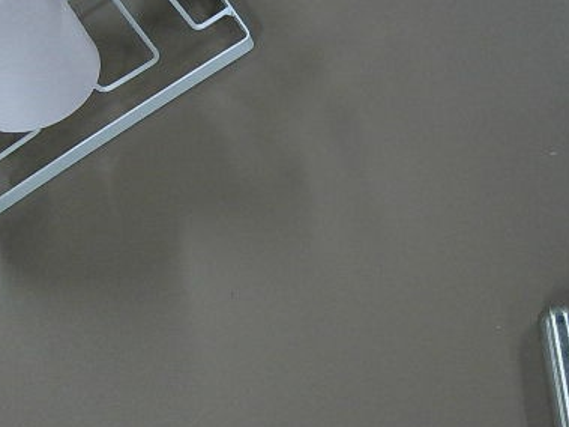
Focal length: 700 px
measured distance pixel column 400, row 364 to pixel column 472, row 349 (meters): 0.042
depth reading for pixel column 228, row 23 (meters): 0.467
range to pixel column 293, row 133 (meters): 0.442
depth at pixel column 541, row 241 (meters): 0.400
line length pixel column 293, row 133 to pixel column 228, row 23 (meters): 0.091
